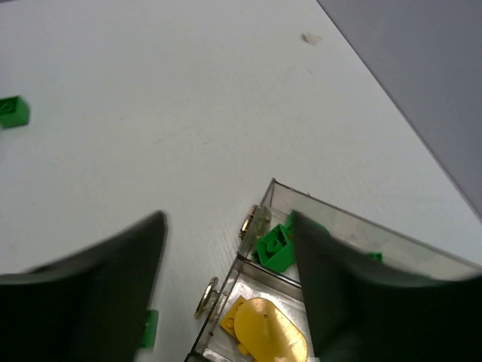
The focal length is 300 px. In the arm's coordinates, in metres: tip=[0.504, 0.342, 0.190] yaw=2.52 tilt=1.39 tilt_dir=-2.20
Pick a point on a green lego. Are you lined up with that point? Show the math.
Green lego: pixel (13, 107)
Going straight down, the gripper lands at: (230, 268)
Error right in the picture: about -0.285 m
Error up in the picture: about 0.211 m
Picture right, in the arm's axes = (cos(yaw), sin(yaw)) = (cos(2.52), sin(2.52)) = (-0.813, 0.582)
Picture up, in the arm's axes = (-sin(yaw), cos(yaw)) = (-0.582, -0.813)
Move = error right * picture right + error up * picture up = -0.285 * (-0.813, 0.582) + 0.211 * (-0.582, -0.813) = (0.109, -0.337) m
Target = tip + move = (0.504, 0.342) + (0.109, -0.337) = (0.613, 0.005) m
Length of the move = sqrt(0.109^2 + (-0.337)^2) = 0.354 m
Lined up (within 0.02 m)? 0.354 >= 0.02, so no
